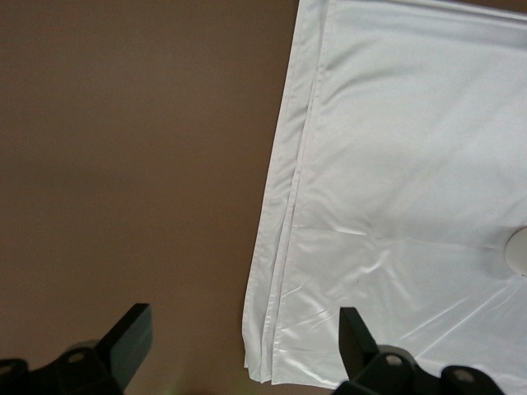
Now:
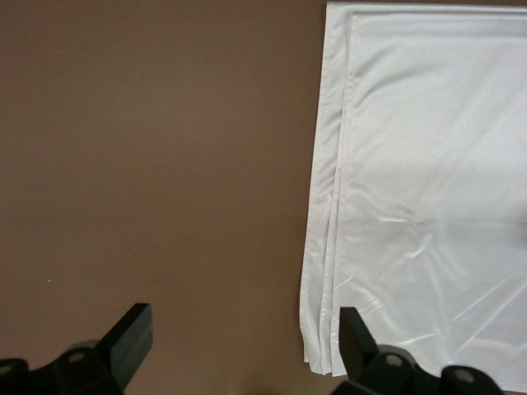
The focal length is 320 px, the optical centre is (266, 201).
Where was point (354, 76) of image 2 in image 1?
[325, 68]
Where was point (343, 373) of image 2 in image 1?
[284, 381]
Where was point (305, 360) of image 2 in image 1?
[245, 366]
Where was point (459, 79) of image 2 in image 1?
[439, 86]
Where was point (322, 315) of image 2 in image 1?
[266, 322]
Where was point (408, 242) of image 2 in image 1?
[365, 256]
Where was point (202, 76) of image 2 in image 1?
[153, 47]
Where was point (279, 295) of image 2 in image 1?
[223, 297]
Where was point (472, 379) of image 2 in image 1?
on the gripper
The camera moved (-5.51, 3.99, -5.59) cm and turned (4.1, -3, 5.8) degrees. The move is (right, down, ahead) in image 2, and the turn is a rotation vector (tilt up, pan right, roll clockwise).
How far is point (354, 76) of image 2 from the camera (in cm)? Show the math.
Match in image 1: (325, 68)
Lens distortion: small
Corrected for the turn = (325, 68) rotated by (-4.1, 3, -5.8) degrees = (328, 87)
Shift in x = 328 − 354 = -26 px
Pixels from centre = 328 − 266 = 62 px
Depth = (focal length × move right − pixels from centre × move ahead) ÷ shift = (320 × (-5.51) − 62 × (-5.59)) ÷ (-26) = (-1763.2 − (-346.58)) ÷ (-26) = -1416.62 ÷ (-26) = 54.5 cm
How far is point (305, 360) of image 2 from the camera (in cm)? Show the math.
Match in image 1: (245, 366)
Lens distortion: small
Corrected for the turn = (245, 366) rotated by (-4.1, 3, -5.8) degrees = (280, 396)
Shift in y = 396 − 360 = 36 px
Pixels from centre = 396 − 201 = 195 px
Depth = (focal length × move down − pixels from centre × move ahead) ÷ shift = (320 × 3.99 − 195 × (-5.59)) ÷ 36 = (1276.8 − (-1090.05)) ÷ 36 = 2366.85 ÷ 36 = 65.7 cm
